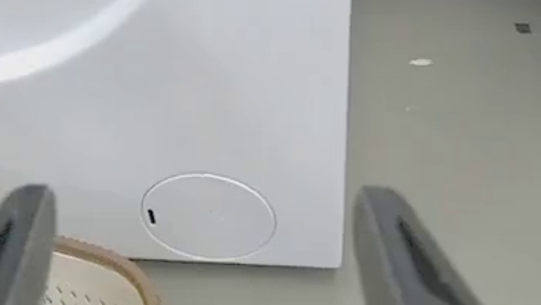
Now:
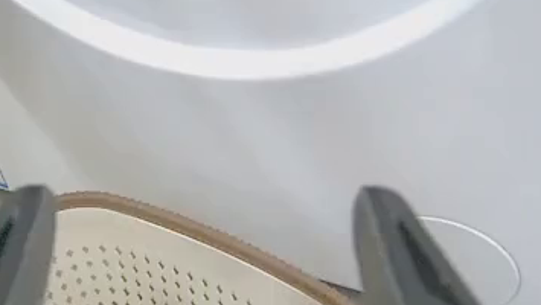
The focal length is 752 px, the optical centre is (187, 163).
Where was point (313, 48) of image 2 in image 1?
[50, 42]
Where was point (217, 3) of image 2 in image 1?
out of view
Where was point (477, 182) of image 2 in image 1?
[213, 133]
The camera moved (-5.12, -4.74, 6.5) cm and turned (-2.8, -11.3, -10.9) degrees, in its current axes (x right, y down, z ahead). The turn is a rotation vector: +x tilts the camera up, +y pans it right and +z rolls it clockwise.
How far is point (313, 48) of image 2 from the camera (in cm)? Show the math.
Match in image 1: (50, 42)
Lens distortion: small
Without the rotation = (50, 42) rotated by (2.8, 11.3, 10.9) degrees = (227, -4)
Parallax in x = 227 - 313 = -86 px
Pixels from centre = 227 - 187 = 40 px
Depth = (focal length × move right - pixels from centre × move ahead) / parallax = (752 × (-5.12) - 40 × 6.5) / (-86) = (-3850.24 - 260) / (-86) = -4110.24 / (-86) = 47.8 cm
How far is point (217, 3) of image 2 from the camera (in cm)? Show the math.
Match in image 1: out of view, so can't triangulate
Estimated depth ≈ 49.7 cm
